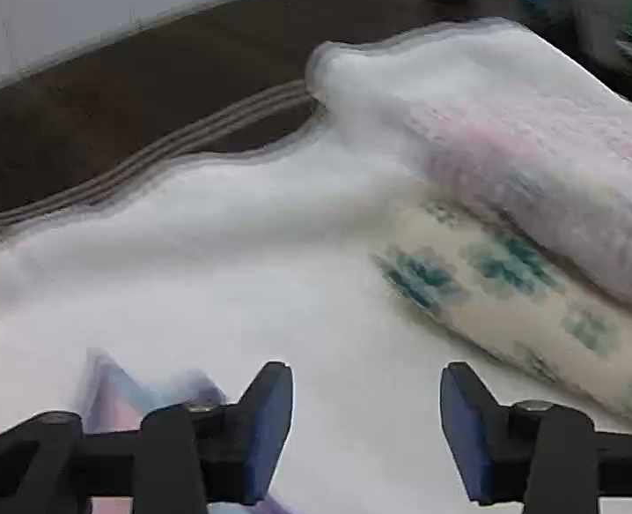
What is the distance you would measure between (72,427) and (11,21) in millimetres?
1896

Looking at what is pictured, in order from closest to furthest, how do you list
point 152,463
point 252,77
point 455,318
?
1. point 152,463
2. point 455,318
3. point 252,77

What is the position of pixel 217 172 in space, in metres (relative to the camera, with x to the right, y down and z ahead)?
(-0.060, -0.051, 0.393)

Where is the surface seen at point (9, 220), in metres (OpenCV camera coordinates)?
(-0.213, -0.022, 0.420)

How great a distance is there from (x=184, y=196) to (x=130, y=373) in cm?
11.6

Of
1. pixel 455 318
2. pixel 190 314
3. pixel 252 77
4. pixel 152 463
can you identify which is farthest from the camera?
pixel 252 77

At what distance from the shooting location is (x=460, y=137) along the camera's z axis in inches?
10.45

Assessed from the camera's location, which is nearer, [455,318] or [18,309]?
[455,318]

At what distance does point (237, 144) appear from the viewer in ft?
1.52

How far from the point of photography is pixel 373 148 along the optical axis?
1.273 ft

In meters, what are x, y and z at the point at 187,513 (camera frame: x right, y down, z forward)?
(-0.015, 0.029, 0.069)

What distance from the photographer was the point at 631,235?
21.7cm

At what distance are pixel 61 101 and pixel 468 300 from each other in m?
0.44

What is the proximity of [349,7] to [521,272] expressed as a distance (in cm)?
49.9

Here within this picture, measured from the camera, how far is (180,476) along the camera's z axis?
0.08 m

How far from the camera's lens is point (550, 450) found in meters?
0.08

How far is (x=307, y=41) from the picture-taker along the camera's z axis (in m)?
0.60

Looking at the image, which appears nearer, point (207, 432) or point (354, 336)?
point (207, 432)

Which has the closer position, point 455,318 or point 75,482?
point 75,482

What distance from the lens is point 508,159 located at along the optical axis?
252mm

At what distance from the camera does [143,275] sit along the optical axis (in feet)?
1.15

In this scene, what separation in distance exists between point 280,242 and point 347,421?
0.12 metres

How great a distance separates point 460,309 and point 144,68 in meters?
0.44
